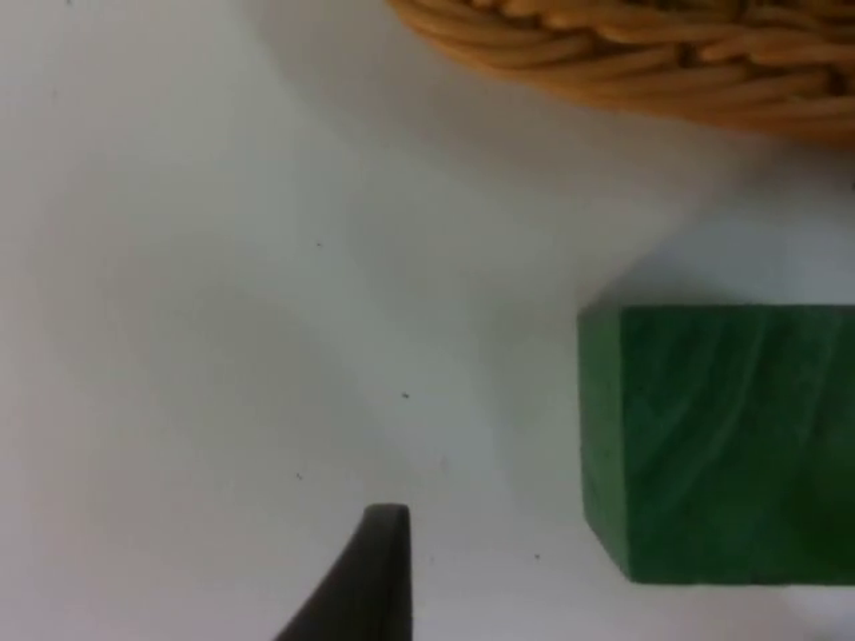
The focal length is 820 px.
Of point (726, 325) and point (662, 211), point (726, 325) is higher.
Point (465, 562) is zero centimetres above the table.
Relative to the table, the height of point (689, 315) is five centimetres.
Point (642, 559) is five centimetres above the table.
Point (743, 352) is five centimetres above the table.
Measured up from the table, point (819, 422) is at five centimetres.
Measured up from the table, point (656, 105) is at six centimetres.
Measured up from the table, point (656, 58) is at seven centimetres.
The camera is twenty centimetres above the table.
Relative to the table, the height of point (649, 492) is five centimetres.
